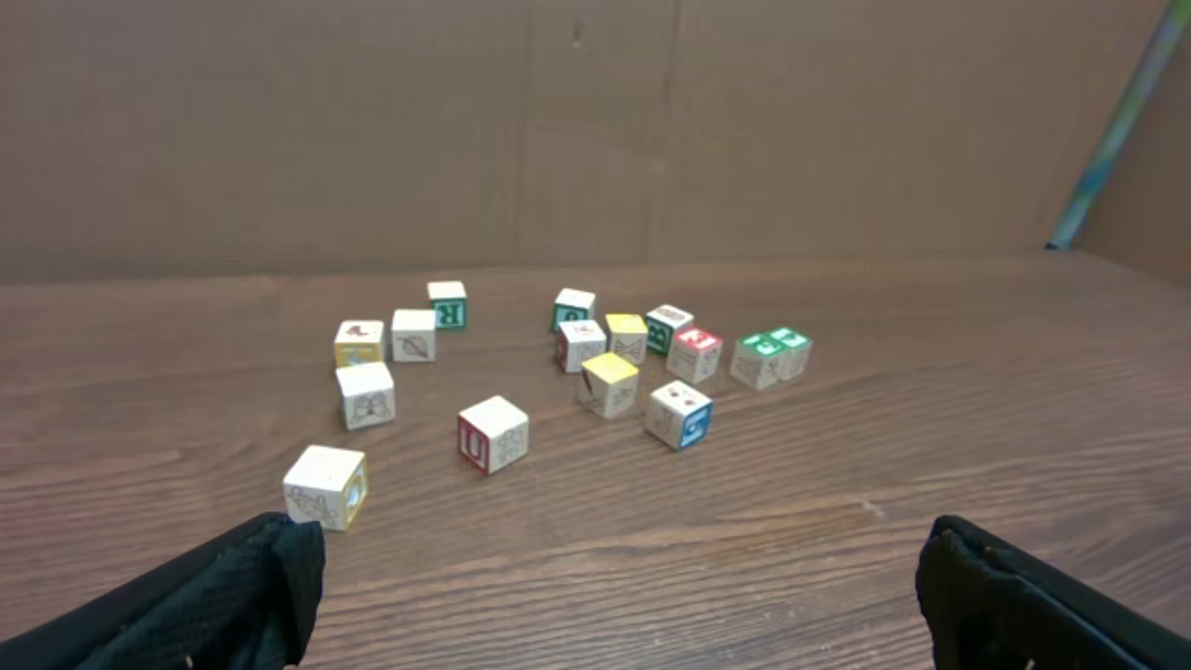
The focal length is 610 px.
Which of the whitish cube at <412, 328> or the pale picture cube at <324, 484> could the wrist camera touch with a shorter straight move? the pale picture cube
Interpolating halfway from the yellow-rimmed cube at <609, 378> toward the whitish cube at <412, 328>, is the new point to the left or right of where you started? left
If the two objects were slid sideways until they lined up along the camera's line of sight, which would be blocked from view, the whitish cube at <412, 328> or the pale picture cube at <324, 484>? the whitish cube
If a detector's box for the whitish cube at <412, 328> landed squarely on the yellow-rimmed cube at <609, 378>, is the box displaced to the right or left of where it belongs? right
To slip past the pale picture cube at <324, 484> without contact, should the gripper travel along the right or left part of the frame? right
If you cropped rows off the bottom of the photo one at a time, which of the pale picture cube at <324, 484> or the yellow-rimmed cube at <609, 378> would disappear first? the pale picture cube
